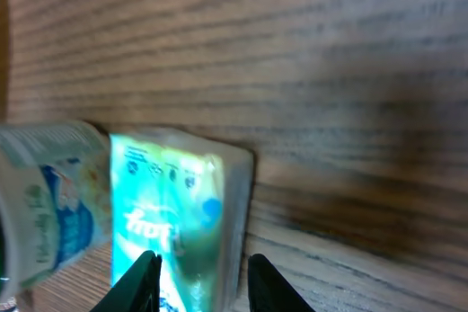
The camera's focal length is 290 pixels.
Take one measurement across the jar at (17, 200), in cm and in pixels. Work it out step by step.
Real size ≈ 5.9 cm
Endpoints: (15, 126), (20, 291)
Size in the image = sqrt((20 - 15)^2 + (291 - 126)^2) = 165 px
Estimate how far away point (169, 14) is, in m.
0.12
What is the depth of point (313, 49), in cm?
9.4
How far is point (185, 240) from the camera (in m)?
0.10
